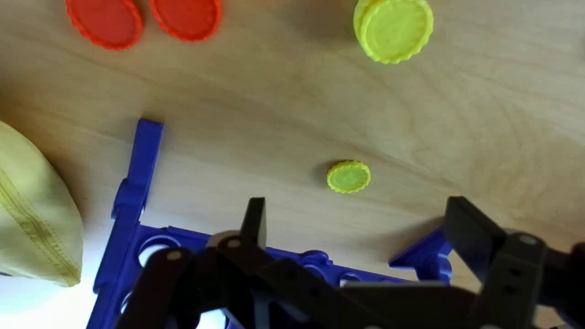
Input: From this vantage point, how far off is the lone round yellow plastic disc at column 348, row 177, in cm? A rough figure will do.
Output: Approximately 25cm.
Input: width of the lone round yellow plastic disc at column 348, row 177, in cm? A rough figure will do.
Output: Approximately 3cm.
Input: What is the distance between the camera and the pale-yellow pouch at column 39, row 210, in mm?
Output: Approximately 235mm.
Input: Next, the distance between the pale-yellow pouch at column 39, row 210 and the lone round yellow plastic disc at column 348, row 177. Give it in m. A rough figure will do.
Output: Approximately 0.22m.
